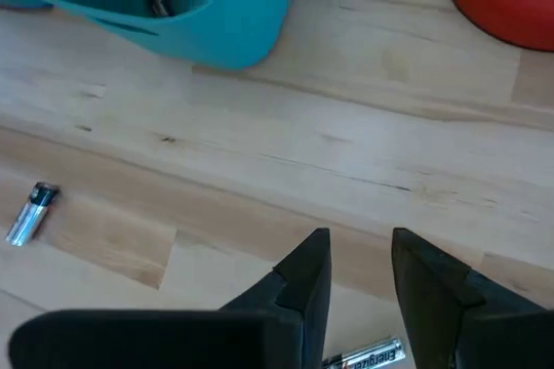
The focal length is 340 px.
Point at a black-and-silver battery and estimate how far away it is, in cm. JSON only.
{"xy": [43, 194], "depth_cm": 24.7}
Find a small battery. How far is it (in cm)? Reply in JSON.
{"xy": [381, 354], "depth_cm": 18.3}
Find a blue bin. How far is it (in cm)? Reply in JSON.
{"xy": [219, 32], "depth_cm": 17.3}
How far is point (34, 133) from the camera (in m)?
0.269
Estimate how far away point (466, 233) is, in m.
0.191
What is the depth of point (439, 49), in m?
0.206
